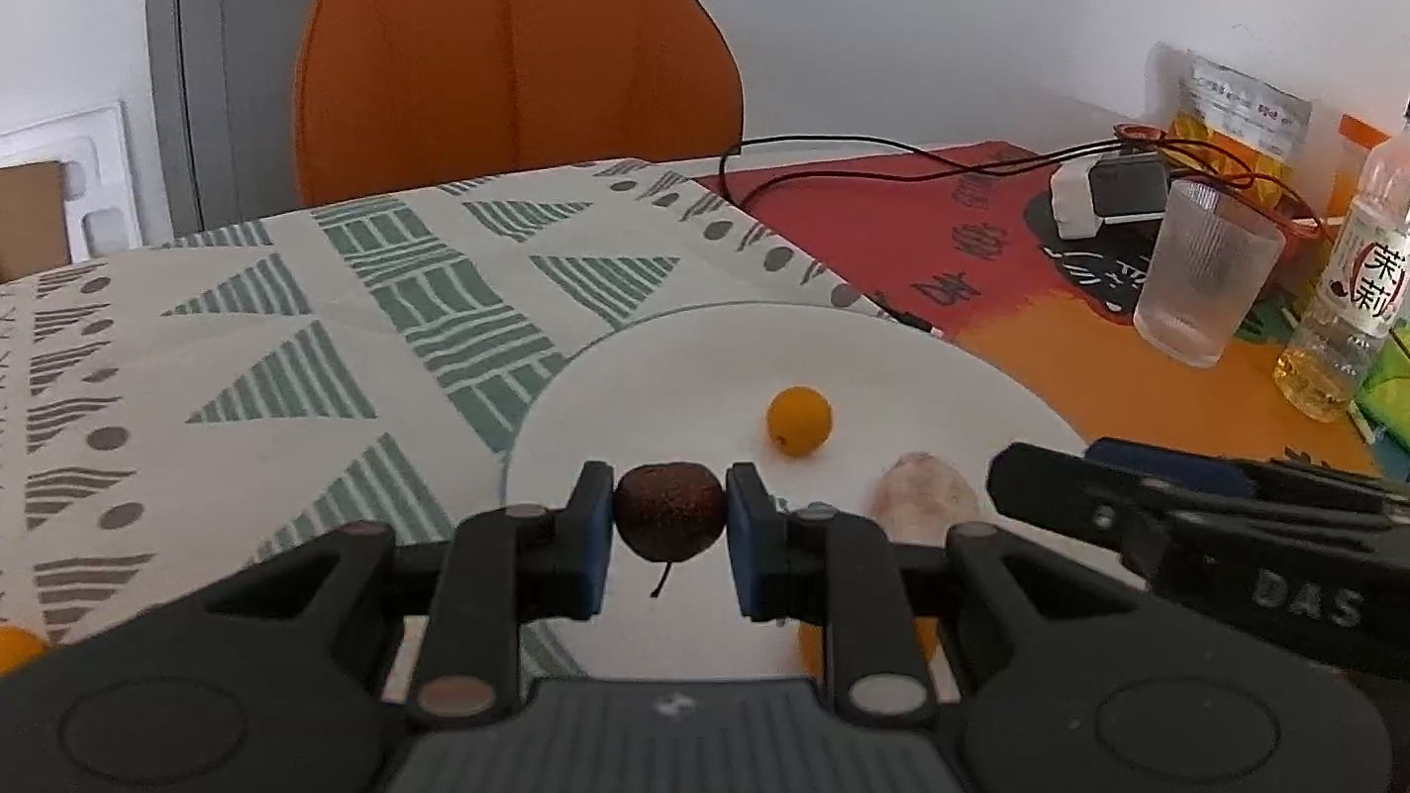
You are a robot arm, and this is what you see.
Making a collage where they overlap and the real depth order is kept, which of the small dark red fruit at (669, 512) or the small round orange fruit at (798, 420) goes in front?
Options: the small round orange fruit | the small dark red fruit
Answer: the small dark red fruit
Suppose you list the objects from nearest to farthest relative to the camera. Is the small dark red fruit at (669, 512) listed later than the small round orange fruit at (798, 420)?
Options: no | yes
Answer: no
